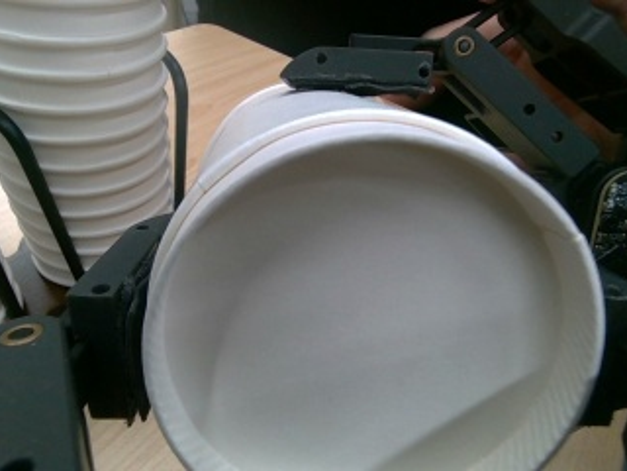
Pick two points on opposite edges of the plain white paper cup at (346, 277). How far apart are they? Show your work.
True span ≈ 6.8 cm
Edge pixels: (152, 277), (596, 279)
Span in the image = √((596 - 152)² + (279 - 277)²) = 444 px
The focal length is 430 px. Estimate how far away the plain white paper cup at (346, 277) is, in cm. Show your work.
Distance from the camera = focal length × true span / span in the image = 430 × 6.8 / 444 = 6.6 cm
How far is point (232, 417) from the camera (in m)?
0.075
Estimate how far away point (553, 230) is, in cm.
6.4
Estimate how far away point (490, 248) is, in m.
0.067
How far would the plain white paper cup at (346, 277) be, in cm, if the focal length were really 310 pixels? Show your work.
Distance from the camera = focal length × true span / span in the image = 310 × 6.8 / 444 = 4.7 cm
